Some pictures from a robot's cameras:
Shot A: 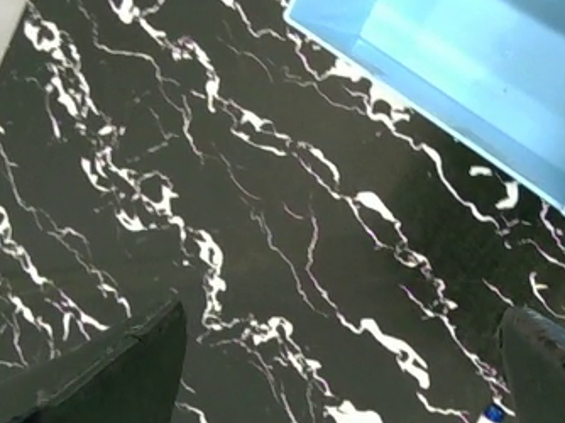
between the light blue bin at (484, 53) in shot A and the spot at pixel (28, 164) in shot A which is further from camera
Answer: the spot at pixel (28, 164) in shot A
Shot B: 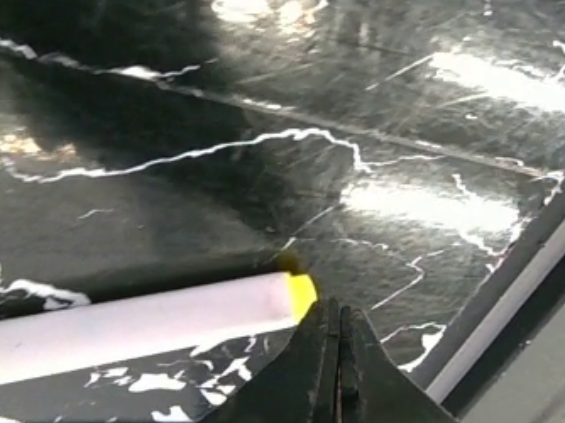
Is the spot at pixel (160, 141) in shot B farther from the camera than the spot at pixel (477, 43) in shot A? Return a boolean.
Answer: false
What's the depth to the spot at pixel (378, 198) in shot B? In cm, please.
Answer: 15.6 centimetres
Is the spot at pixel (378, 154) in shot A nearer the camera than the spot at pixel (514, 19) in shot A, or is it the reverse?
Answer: the spot at pixel (514, 19) in shot A
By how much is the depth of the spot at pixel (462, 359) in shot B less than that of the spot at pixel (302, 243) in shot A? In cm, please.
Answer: 16.6 centimetres
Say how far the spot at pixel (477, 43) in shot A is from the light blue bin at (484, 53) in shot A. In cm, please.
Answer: 0.7 centimetres
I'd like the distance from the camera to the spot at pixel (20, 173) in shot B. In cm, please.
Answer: 12.2 centimetres
